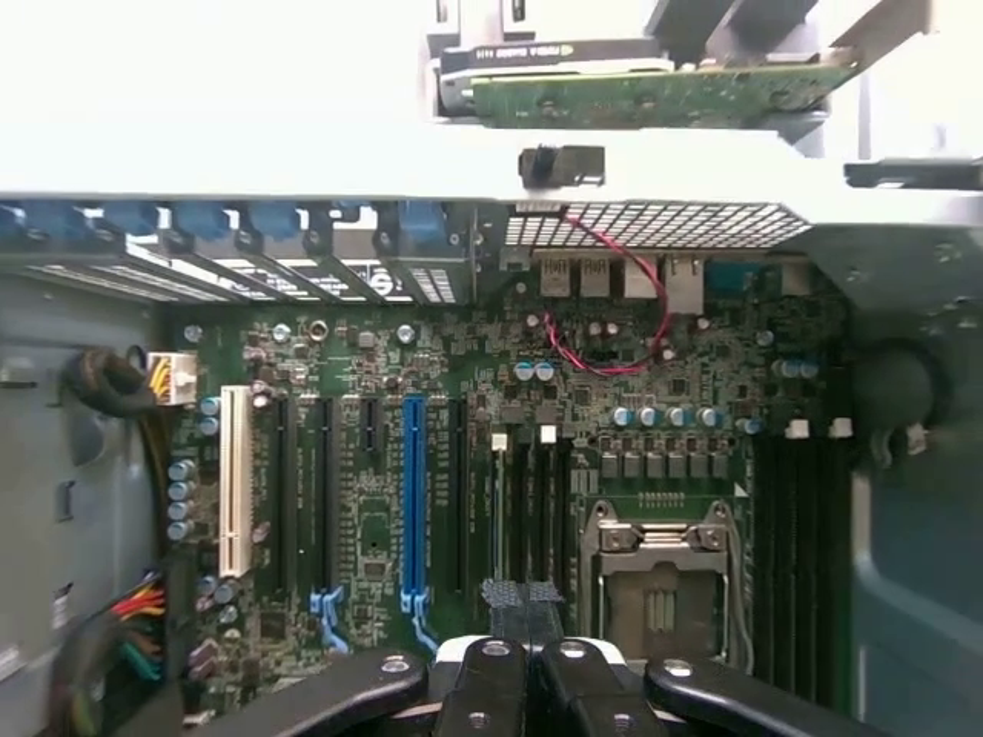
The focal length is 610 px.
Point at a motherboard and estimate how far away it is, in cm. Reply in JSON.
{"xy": [377, 461], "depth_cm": 28.8}
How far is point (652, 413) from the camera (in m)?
0.28
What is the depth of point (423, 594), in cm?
27.9
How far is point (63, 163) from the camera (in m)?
0.14
